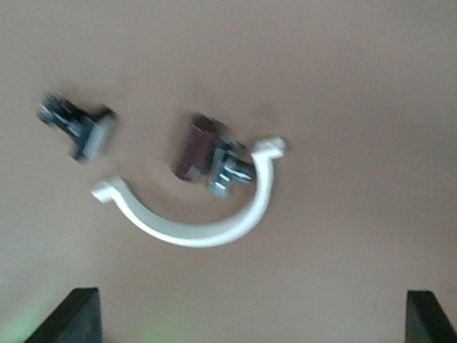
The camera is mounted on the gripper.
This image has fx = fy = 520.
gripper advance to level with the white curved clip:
373 mm.
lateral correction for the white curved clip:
Left.
